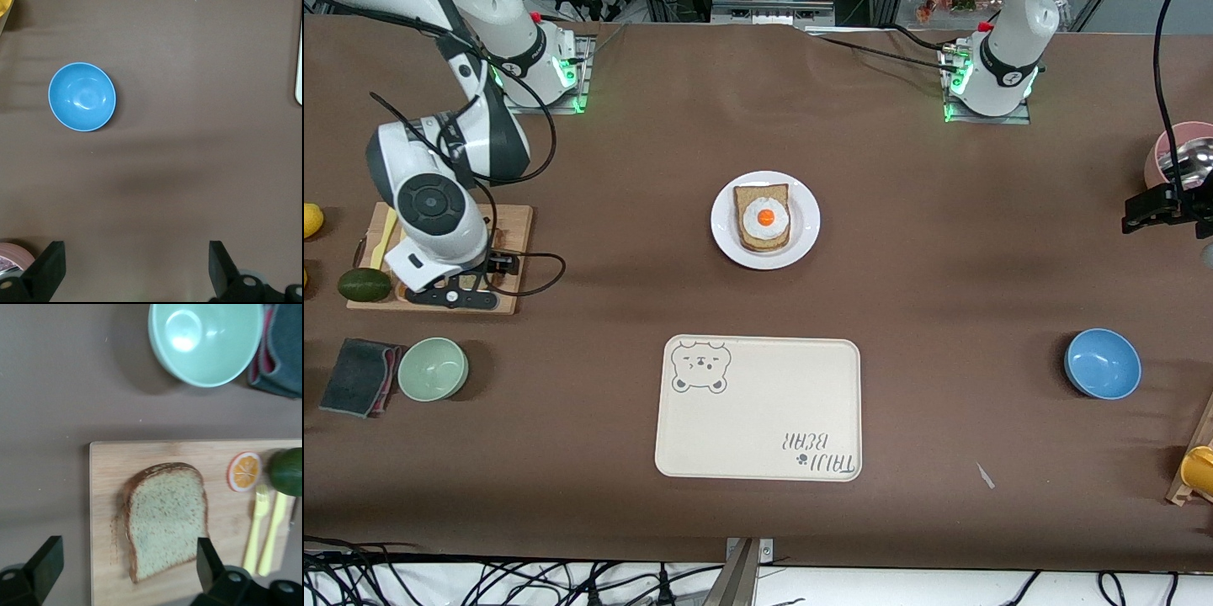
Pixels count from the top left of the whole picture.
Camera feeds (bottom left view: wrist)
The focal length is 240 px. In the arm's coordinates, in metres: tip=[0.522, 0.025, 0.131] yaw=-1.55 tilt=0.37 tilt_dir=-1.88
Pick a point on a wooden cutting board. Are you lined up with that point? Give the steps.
Wooden cutting board: at (109, 492)
Where the gripper would land: (100, 485)
Error right in the picture ≈ 0.010 m
Error up in the picture ≈ -0.009 m
Picture right, in the arm's axes = (cos(yaw), sin(yaw)) = (cos(-1.55), sin(-1.55)) = (0.021, -1.000)
Picture up, in the arm's axes = (-sin(yaw), cos(yaw)) = (1.000, 0.021)
Move = error right × picture right + error up × picture up = 0.010 × (0.021, -1.000) + (-0.009) × (1.000, 0.021) = (-0.009, -0.010) m
New position = tip + move = (0.522, 0.025) + (-0.009, -0.010) = (0.513, 0.015) m
Distance to move = √((-0.009)² + (-0.010)²) = 0.013 m
Lined up (within 0.02 m)? 0.013 < 0.02, so yes
